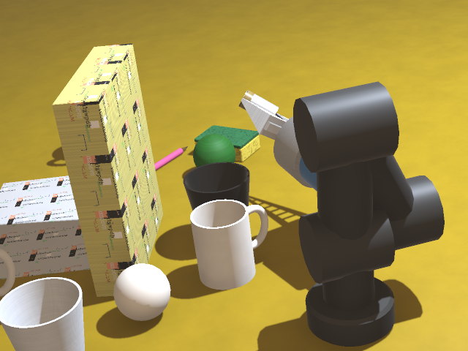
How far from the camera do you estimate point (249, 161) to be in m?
1.32

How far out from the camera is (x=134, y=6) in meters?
2.30

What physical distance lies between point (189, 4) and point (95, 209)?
4.537ft

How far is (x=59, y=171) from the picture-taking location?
1373mm

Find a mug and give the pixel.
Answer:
[226, 243]

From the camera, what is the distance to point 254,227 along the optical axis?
1132 mm

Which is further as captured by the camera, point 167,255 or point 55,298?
point 167,255

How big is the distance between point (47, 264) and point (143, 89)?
0.65 meters

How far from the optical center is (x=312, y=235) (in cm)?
84.3

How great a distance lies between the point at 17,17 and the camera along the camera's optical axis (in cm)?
235.4

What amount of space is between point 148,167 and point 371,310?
0.39m

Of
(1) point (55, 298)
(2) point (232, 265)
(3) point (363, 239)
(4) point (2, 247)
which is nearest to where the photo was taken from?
(3) point (363, 239)

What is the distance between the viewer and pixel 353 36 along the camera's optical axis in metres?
1.83

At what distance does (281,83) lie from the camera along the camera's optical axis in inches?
63.76

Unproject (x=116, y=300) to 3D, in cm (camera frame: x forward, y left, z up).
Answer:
(94.4, 13.5, -14.5)

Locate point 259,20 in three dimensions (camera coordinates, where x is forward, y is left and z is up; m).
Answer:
(2.030, -0.064, 0.383)

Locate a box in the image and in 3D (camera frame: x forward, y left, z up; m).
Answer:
(110, 162), at (0.935, 0.142, 0.015)

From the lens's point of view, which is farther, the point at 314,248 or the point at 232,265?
the point at 232,265

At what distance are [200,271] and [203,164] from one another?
0.897 feet
